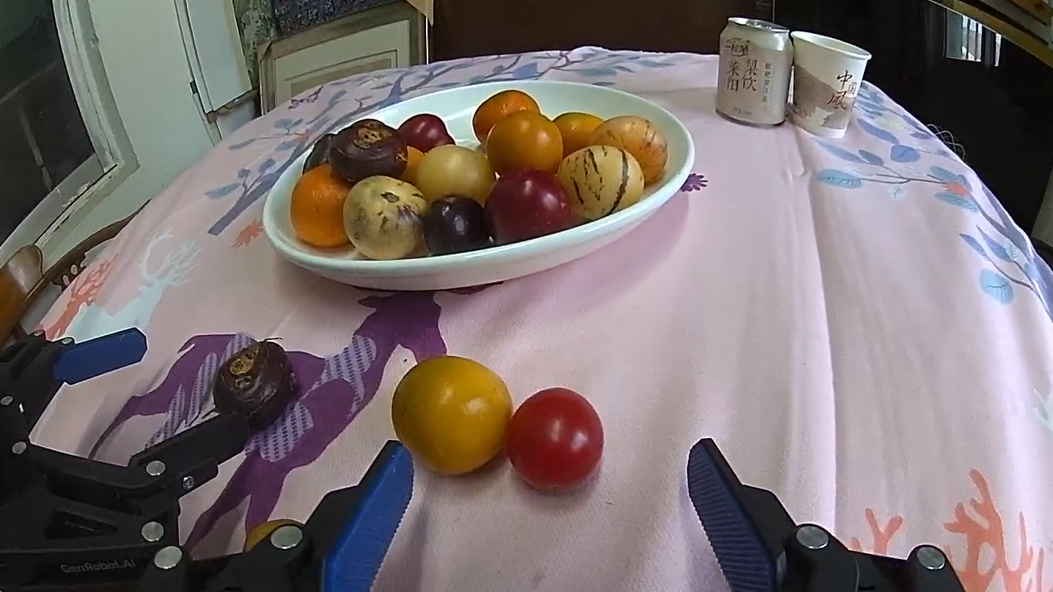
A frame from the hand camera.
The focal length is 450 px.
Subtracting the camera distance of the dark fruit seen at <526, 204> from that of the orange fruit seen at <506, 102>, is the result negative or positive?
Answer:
Positive
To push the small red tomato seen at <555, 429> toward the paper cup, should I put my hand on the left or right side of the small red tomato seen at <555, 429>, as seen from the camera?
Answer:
Left
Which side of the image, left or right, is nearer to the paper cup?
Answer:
Right
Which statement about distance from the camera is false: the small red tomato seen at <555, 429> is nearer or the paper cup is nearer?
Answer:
The paper cup is nearer
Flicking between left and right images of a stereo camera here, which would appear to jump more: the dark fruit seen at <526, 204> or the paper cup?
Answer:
The dark fruit
